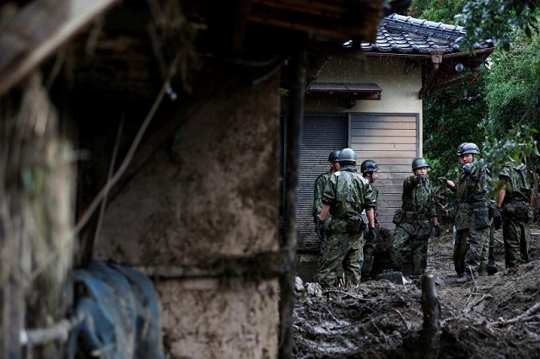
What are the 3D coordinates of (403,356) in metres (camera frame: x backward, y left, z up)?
(-6.28, -1.18, -1.56)

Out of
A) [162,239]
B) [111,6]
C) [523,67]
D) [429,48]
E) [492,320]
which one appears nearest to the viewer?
[111,6]

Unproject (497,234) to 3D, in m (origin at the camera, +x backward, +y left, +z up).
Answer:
(-17.22, -5.50, -1.34)

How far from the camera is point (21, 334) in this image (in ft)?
8.71

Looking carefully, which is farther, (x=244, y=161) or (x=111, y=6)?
(x=244, y=161)

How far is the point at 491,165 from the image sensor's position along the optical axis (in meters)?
6.68

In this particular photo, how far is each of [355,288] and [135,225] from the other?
5726mm

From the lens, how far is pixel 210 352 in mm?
4172

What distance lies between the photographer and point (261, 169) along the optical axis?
4.21 m

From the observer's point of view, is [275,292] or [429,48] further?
[429,48]

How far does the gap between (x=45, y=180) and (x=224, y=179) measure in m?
1.83

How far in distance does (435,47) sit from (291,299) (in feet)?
29.0

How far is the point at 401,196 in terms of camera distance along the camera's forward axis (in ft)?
42.7

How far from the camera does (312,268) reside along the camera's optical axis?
1277cm

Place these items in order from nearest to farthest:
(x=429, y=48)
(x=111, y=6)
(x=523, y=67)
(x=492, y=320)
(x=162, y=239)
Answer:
(x=111, y=6) < (x=162, y=239) < (x=492, y=320) < (x=429, y=48) < (x=523, y=67)

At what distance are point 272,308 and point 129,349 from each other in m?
1.15

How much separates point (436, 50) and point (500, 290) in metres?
4.39

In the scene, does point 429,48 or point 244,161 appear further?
point 429,48

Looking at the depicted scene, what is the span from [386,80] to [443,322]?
23.8ft

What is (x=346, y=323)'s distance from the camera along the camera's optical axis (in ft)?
25.1

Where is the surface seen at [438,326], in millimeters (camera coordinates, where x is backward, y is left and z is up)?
(-6199, -1466, -1282)

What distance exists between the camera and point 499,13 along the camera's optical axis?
22.1ft

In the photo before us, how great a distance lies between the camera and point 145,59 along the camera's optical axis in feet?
10.1
